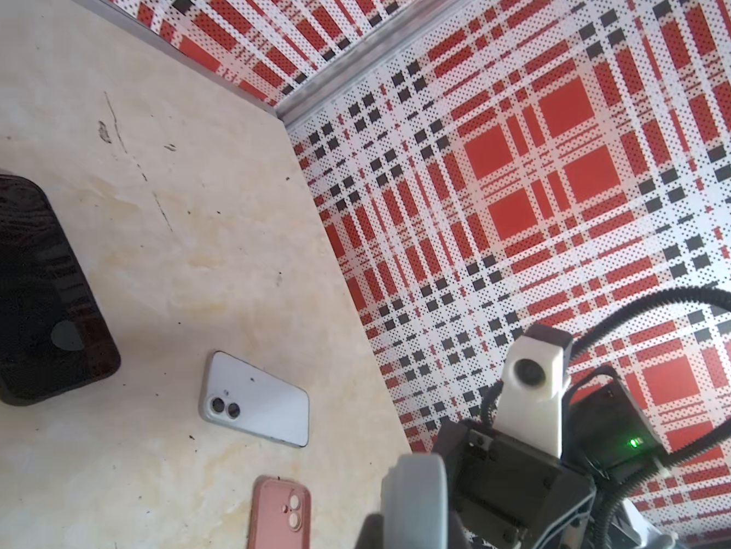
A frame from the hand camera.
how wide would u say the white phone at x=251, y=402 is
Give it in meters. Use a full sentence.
Measured across, the white phone at x=251, y=402 comes to 0.068 meters.
